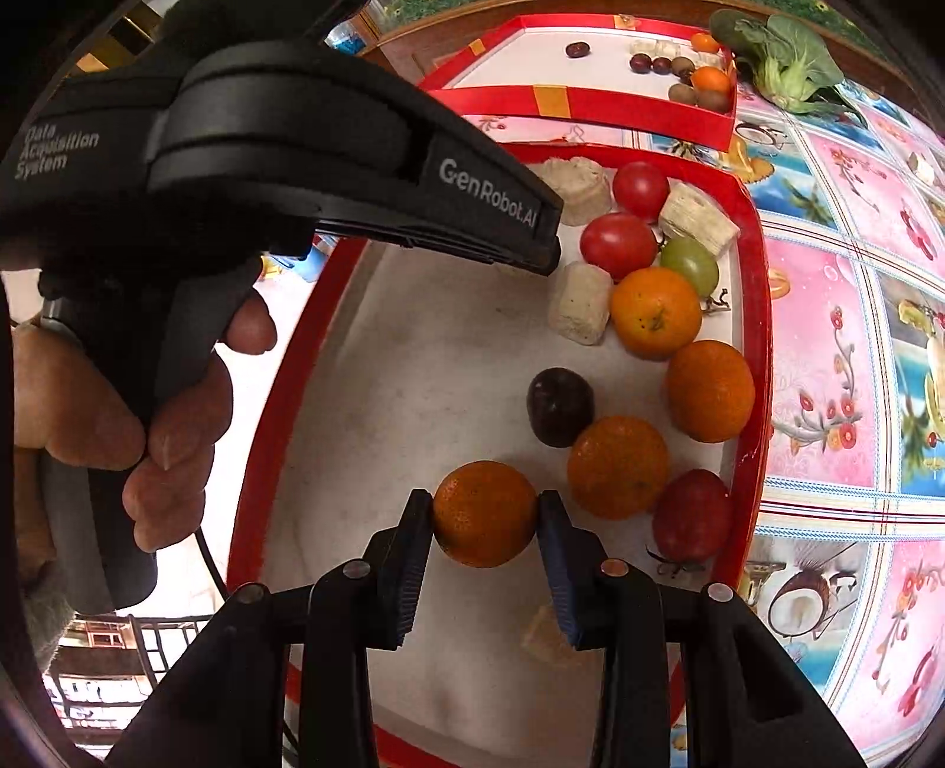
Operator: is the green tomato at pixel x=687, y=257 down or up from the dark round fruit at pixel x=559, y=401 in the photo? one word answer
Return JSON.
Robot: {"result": "up"}
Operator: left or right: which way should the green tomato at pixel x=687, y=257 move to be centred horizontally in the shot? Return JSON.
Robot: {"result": "left"}
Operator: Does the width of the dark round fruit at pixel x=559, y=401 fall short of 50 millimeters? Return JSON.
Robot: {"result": true}
